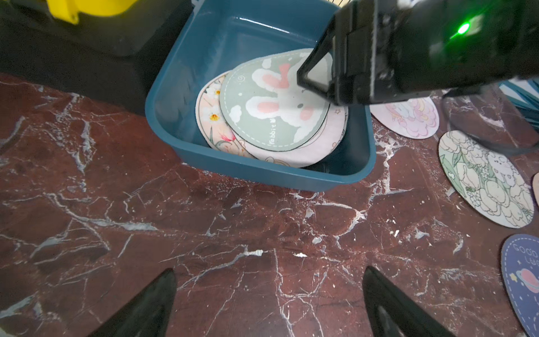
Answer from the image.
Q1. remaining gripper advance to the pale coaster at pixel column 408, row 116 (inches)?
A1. Estimated 12.2 in.

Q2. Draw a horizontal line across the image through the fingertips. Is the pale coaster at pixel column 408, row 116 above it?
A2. Yes.

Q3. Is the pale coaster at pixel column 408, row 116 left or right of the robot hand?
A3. Right, that's it.

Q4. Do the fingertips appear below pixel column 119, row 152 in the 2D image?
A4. Yes.

